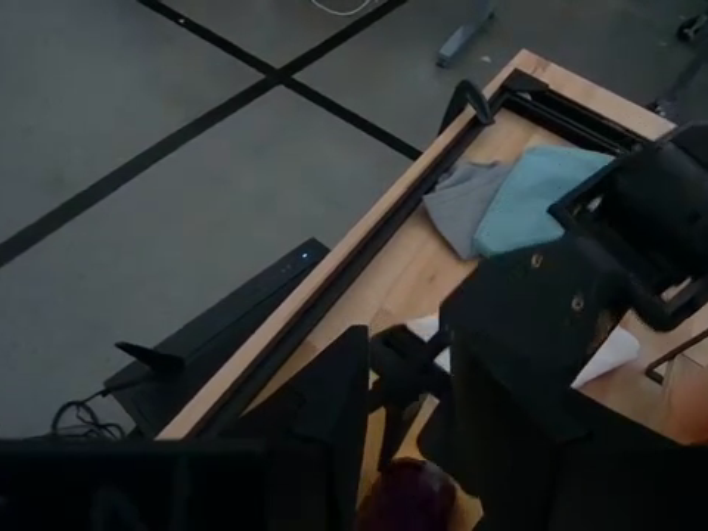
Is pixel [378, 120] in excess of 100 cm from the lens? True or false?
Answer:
true
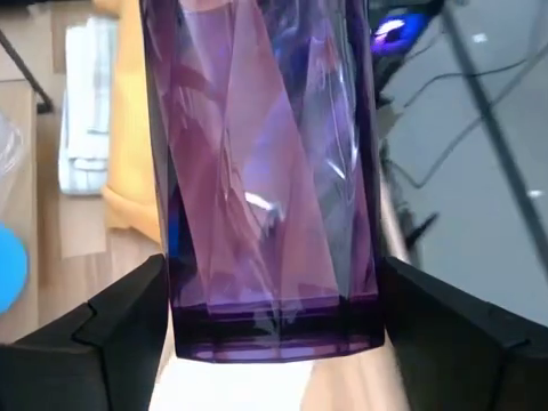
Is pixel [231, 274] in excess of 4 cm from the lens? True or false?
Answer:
true
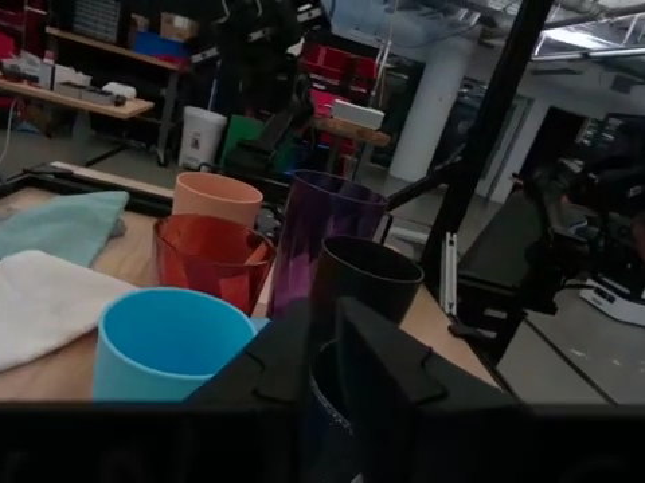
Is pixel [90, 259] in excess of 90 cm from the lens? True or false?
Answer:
false
